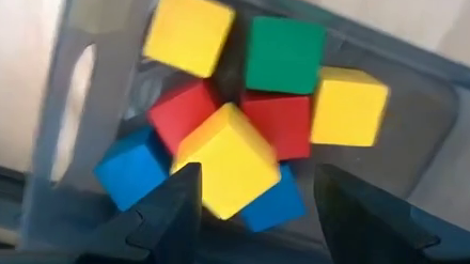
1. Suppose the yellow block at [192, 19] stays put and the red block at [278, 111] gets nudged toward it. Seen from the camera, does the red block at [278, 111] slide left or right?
left
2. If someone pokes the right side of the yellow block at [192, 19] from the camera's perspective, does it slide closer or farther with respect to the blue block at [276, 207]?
farther
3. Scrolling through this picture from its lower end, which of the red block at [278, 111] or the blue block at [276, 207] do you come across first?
the blue block
